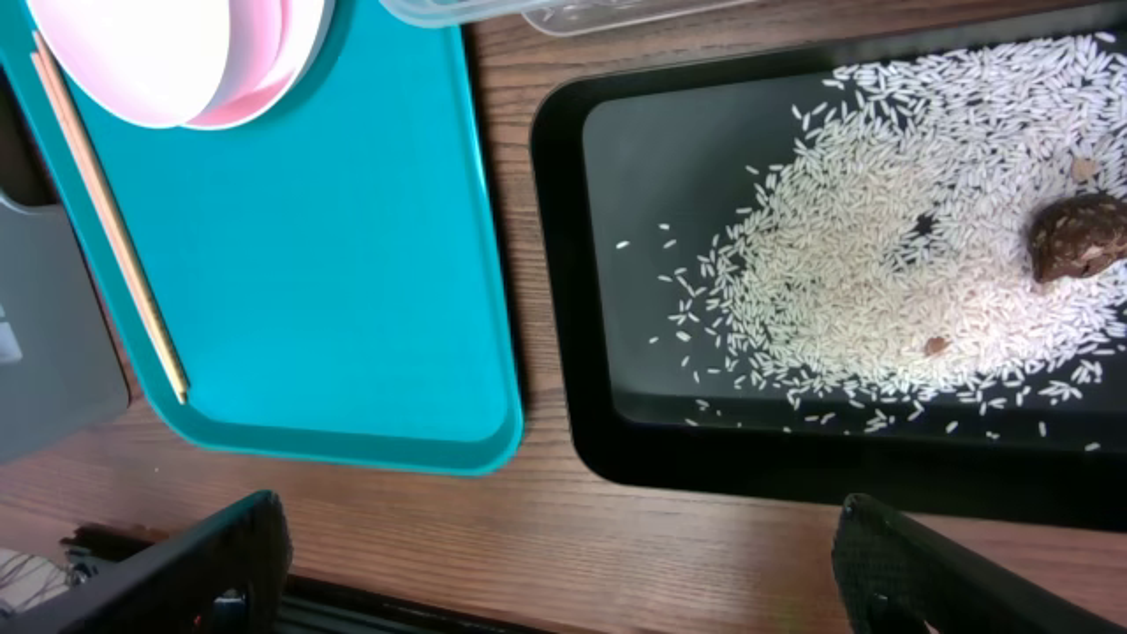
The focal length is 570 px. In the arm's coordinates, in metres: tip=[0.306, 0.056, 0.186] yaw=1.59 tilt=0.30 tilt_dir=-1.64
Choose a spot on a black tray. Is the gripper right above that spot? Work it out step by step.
Black tray: at (1027, 478)
Where the gripper would land: (684, 235)
Error right in the image: about 0.155 m
Error up in the image: about -0.089 m
Image right, in the arm's axes = (cos(yaw), sin(yaw)) = (cos(1.59), sin(1.59)) = (-0.019, 1.000)
Image up, in the arm's axes = (-sin(yaw), cos(yaw)) = (-1.000, -0.019)
Move = error right * image right + error up * image up = 0.155 * (-0.019, 1.000) + (-0.089) * (-1.000, -0.019) = (0.086, 0.157) m
New position = tip + move = (0.306, 0.056) + (0.086, 0.157) = (0.392, 0.213) m
Length of the move = sqrt(0.086^2 + 0.157^2) = 0.179 m
Lined up (within 0.02 m)? 0.179 >= 0.02, so no
